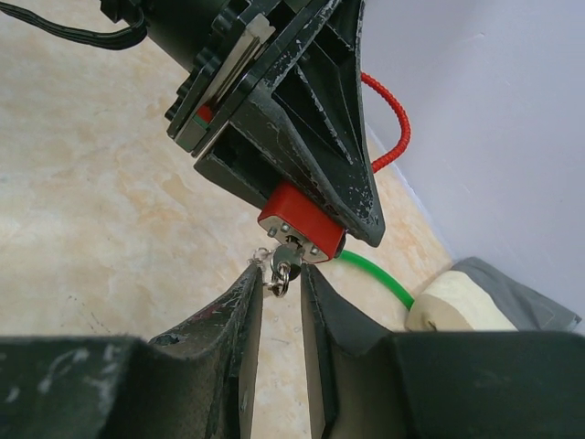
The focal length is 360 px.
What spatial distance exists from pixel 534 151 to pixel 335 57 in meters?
0.526

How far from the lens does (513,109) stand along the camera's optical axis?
55.8 cm

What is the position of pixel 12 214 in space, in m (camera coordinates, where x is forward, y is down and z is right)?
(0.267, -0.006, -0.211)

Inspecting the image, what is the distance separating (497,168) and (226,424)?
63.2 centimetres

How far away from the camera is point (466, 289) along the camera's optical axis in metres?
0.509

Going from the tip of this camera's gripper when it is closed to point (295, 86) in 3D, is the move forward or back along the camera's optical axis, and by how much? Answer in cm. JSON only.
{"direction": "back", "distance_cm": 1.8}

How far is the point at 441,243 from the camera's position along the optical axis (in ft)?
2.099

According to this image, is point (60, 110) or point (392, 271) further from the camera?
point (392, 271)

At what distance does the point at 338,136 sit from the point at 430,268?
47.8cm

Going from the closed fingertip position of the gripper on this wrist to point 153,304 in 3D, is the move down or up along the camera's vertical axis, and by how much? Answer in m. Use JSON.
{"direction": "down", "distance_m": 0.046}

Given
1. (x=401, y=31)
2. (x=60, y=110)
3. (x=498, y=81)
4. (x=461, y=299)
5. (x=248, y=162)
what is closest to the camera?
(x=248, y=162)

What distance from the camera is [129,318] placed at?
27.2 cm

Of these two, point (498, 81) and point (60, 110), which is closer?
point (60, 110)

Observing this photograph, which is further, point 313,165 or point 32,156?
point 32,156

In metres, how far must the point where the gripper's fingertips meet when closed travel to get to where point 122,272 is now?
0.195

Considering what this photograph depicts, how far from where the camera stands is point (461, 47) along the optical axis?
0.607 metres

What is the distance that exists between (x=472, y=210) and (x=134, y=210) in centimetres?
53.8

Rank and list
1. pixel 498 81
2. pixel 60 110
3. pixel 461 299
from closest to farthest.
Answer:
1. pixel 60 110
2. pixel 461 299
3. pixel 498 81

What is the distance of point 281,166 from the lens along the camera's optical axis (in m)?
0.134

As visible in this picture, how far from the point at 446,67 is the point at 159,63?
479 millimetres

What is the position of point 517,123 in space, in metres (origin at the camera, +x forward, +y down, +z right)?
(0.556, -0.154, 0.354)

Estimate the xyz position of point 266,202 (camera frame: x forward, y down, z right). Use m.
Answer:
(0.149, -0.008, -0.011)

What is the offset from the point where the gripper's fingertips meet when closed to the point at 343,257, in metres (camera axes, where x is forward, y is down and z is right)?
(0.300, 0.024, 0.067)

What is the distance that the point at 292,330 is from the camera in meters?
0.350

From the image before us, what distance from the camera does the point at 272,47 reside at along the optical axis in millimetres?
119

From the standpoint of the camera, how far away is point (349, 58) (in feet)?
0.500
